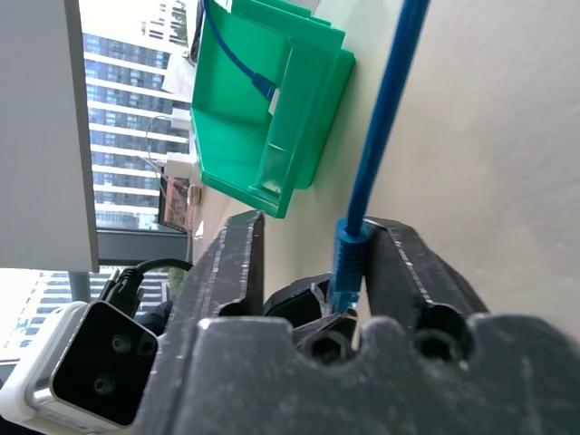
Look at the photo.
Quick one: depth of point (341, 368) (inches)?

1.9

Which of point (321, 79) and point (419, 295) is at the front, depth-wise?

point (419, 295)

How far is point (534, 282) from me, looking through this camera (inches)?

4.5

